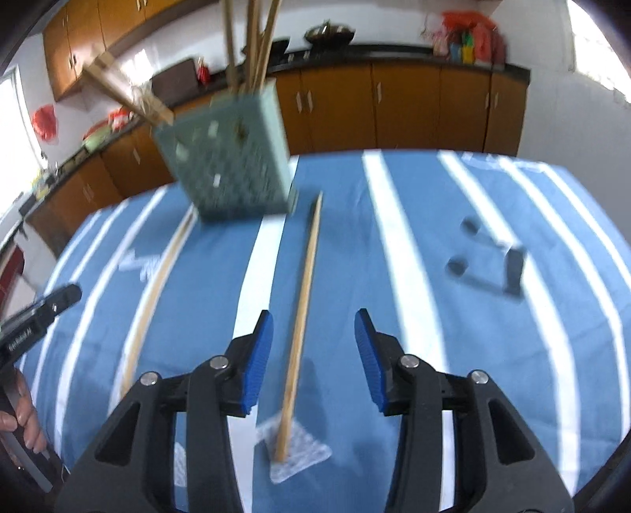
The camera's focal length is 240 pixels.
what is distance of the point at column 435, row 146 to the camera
The point at column 435, row 146 sits about 129.3 cm away.
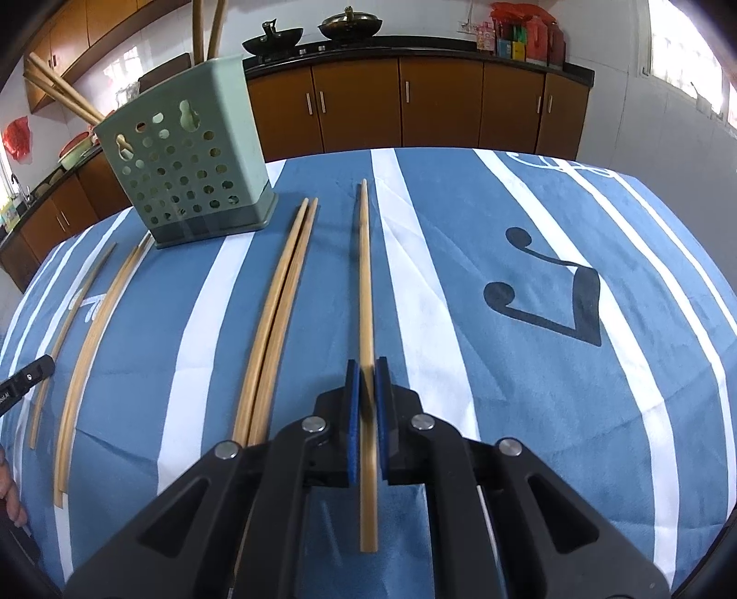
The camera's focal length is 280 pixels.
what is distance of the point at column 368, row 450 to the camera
The point at column 368, row 450 sits about 10.6 cm away.
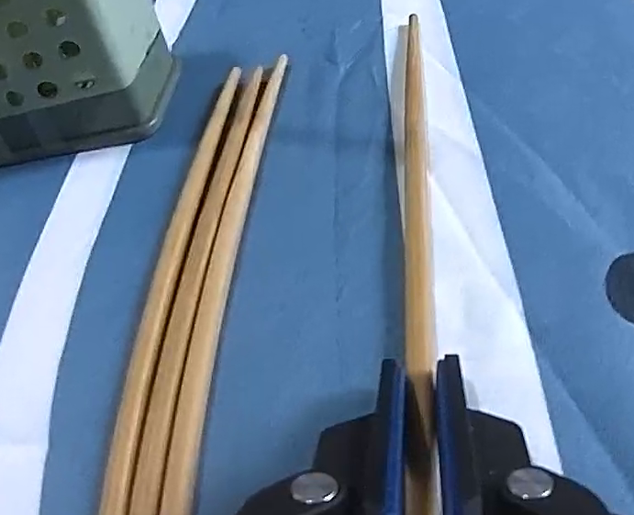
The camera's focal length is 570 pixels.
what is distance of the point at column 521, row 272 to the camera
The point at column 521, row 272 sits about 14.4 cm away.
